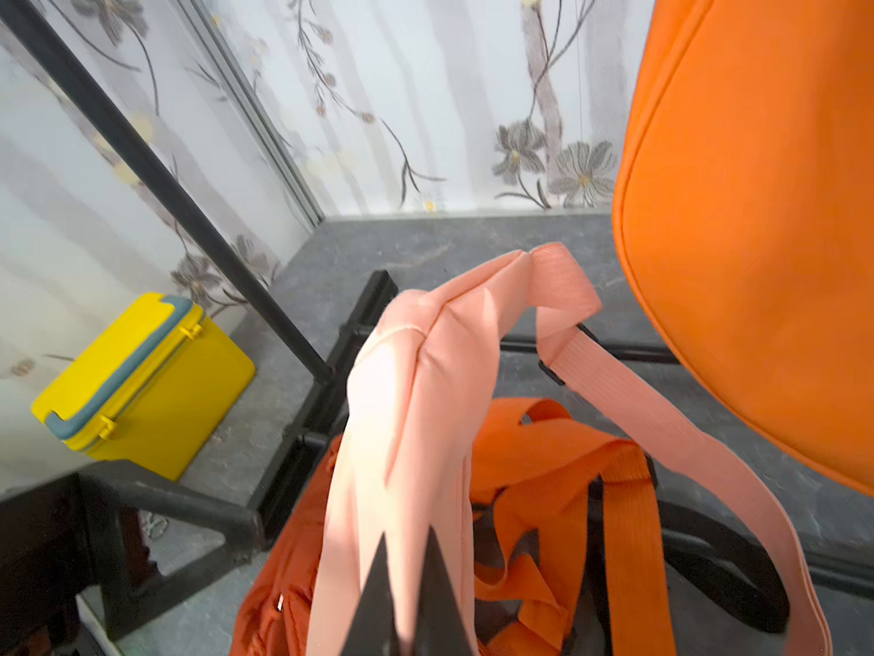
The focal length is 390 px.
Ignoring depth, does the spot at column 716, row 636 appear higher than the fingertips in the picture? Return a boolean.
false
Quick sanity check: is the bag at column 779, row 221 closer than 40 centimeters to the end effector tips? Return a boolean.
true
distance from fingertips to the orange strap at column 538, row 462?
21.9 centimeters
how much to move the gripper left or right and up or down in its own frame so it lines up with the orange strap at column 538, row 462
right 9.9 centimeters, down 12.0 centimeters
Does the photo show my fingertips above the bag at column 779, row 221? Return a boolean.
false
